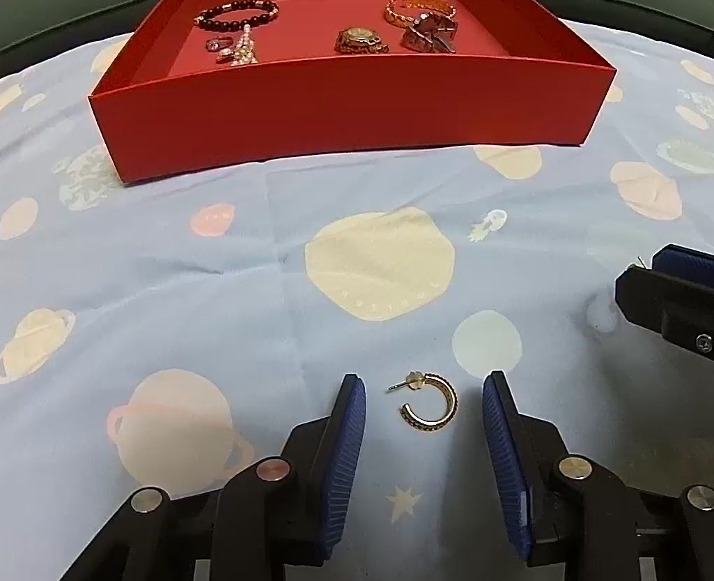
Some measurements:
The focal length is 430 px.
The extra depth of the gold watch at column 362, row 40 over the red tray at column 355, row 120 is 0.059 m.
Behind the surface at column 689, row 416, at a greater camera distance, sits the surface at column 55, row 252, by 0.044 m.
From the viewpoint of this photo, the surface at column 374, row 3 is 0.308 m away.
